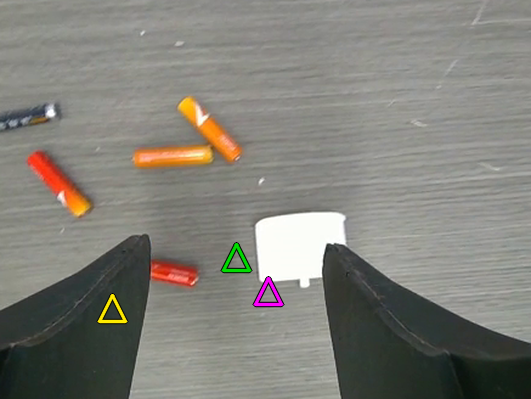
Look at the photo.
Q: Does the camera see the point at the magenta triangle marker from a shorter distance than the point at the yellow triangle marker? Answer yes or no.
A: No
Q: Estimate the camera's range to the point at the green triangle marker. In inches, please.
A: 10.3
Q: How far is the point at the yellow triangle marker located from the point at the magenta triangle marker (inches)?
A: 6.4
